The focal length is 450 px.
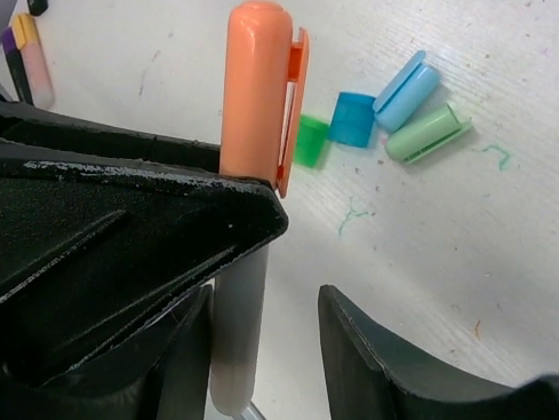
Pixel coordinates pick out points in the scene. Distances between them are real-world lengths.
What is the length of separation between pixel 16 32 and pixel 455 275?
20.04 inches

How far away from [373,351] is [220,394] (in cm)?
5.9

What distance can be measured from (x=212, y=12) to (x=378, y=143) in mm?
181

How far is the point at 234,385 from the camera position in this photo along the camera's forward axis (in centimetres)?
12.8

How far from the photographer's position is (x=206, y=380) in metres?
0.12

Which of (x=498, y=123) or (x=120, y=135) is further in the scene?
(x=498, y=123)

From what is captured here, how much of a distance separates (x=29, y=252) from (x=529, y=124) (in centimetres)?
23.6

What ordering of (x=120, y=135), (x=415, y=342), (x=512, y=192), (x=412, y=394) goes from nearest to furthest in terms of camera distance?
(x=412, y=394) → (x=120, y=135) → (x=512, y=192) → (x=415, y=342)

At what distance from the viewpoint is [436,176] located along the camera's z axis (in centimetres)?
25.8

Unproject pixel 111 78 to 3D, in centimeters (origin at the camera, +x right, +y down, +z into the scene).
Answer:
(-15.8, -12.3, 42.0)

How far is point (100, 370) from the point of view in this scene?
7.8 cm

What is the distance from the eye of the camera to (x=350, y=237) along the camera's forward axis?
11.15 inches

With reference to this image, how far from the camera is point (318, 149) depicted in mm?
292

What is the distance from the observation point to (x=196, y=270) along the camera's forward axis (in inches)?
4.12

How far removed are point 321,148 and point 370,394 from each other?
23.3cm

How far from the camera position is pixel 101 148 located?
0.12 m

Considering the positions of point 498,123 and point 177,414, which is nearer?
point 177,414

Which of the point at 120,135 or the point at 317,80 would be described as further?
the point at 317,80

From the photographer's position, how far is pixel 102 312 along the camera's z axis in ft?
0.34

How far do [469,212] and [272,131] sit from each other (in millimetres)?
181

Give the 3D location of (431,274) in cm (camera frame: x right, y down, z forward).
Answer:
(8.6, 3.6, 25.6)

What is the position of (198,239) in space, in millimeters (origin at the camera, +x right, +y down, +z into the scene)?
(-18, 7, 102)

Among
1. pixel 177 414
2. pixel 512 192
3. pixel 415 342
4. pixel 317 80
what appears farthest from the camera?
pixel 317 80
